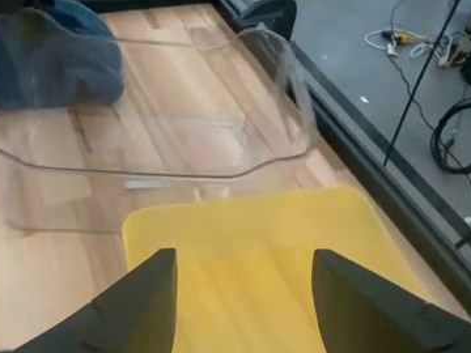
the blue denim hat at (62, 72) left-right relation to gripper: left
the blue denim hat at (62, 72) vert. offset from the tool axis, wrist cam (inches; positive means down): -0.8
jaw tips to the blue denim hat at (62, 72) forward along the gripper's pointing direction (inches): 13.9
